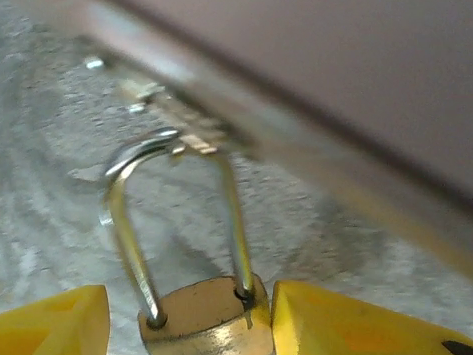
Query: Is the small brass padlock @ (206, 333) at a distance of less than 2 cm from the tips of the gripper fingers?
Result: yes
